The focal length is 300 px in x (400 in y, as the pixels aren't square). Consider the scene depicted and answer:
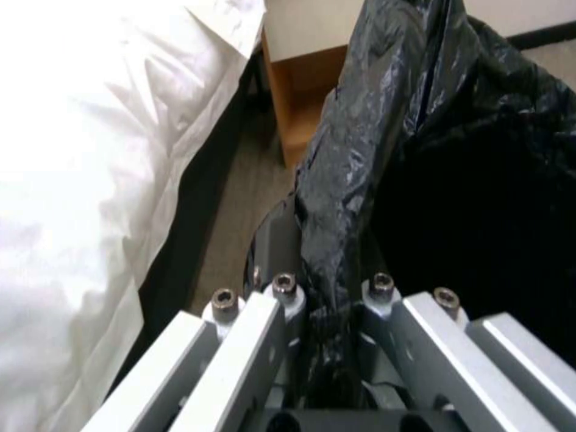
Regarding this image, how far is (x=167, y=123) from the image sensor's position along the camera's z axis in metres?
0.431

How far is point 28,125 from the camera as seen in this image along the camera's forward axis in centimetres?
24.2

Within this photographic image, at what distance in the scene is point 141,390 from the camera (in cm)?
6.7

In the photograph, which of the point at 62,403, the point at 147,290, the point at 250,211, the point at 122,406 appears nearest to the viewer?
the point at 122,406

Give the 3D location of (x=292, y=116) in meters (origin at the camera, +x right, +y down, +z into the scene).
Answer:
(0.015, -0.277, 1.094)

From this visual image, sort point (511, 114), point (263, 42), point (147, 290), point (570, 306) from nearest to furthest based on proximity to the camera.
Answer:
point (511, 114) < point (570, 306) < point (147, 290) < point (263, 42)

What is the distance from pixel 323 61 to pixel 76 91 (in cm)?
97.2

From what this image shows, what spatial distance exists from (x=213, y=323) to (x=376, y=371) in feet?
0.178

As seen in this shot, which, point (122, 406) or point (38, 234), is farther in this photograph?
point (38, 234)

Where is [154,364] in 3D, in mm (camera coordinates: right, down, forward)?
(-33, 28, 73)

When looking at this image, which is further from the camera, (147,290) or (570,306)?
(147,290)

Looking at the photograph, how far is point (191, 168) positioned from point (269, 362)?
1.774ft

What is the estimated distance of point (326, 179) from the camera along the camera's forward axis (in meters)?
0.108

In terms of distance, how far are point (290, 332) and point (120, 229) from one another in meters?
0.264

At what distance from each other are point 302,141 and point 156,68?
62.7cm

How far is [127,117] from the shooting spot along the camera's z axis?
13.41 inches

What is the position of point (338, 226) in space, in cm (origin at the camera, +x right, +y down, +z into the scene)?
(1.7, 0.3, 9.8)

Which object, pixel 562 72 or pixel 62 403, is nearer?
pixel 62 403

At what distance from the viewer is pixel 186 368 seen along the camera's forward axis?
3.00 inches

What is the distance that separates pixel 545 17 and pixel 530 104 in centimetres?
129.9

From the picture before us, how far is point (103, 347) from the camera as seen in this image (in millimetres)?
280

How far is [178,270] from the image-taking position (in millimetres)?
514

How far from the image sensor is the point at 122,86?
1.138 feet
